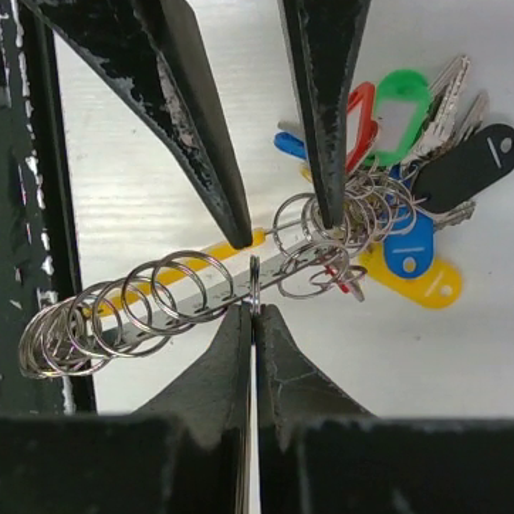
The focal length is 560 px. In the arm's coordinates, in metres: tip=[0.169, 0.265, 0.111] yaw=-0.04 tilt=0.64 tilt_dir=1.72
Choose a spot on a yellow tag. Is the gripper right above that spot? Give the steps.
Yellow tag: at (438, 287)
Going straight down, the gripper lands at: (288, 232)
Offset right in the image ≈ 0.066 m
Offset up in the image ≈ -0.021 m
Image right, in the arm's axes = (cos(yaw), sin(yaw)) = (cos(-0.04), sin(-0.04)) = (0.999, -0.040)
Image up, in the arm's axes = (-sin(yaw), cos(yaw)) = (0.040, 0.999)
Move = offset right * image right + offset up * image up = 0.066 * (0.999, -0.040) + (-0.021) * (0.040, 0.999) = (0.065, -0.024) m
New position = tip + move = (0.169, 0.265) + (0.065, -0.024) = (0.234, 0.241) m
Distance to move = sqrt(0.065^2 + (-0.024)^2) = 0.069 m
Lined up (within 0.02 m)? 0.069 >= 0.02, so no
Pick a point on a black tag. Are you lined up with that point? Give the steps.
Black tag: at (447, 181)
Going straight down, the gripper lands at: (288, 232)
Offset right in the image ≈ 0.064 m
Offset up in the image ≈ 0.027 m
Image right, in the arm's axes = (cos(yaw), sin(yaw)) = (cos(-0.04), sin(-0.04)) = (0.999, -0.040)
Image up, in the arm's axes = (-sin(yaw), cos(yaw)) = (0.040, 0.999)
Move = offset right * image right + offset up * image up = 0.064 * (0.999, -0.040) + 0.027 * (0.040, 0.999) = (0.065, 0.024) m
New position = tip + move = (0.169, 0.265) + (0.065, 0.024) = (0.234, 0.289) m
Distance to move = sqrt(0.065^2 + 0.024^2) = 0.069 m
Lined up (within 0.02 m)? 0.069 >= 0.02, so no
